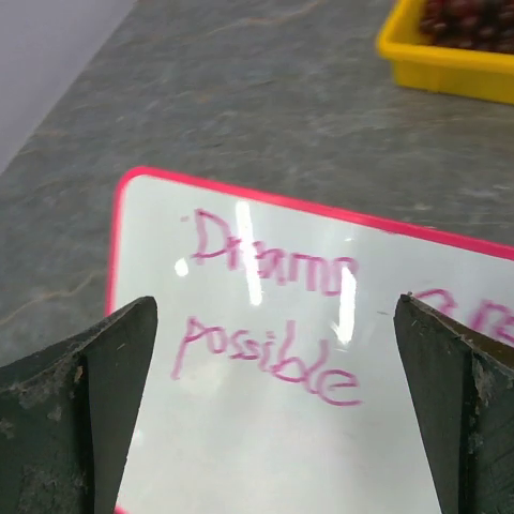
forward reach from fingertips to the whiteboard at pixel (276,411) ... 0.7 centimetres
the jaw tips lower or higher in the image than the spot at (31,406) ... higher
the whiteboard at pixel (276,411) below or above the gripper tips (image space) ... below
